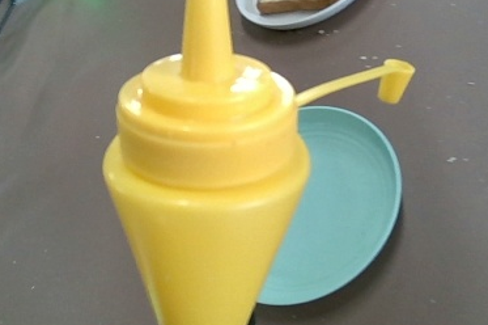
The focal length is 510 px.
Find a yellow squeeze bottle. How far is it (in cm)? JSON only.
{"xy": [207, 161], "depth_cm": 9.5}
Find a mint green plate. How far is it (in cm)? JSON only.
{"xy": [346, 216], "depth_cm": 45.0}
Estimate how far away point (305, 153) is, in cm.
10.9
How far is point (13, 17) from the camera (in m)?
1.061
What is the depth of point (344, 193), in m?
0.464
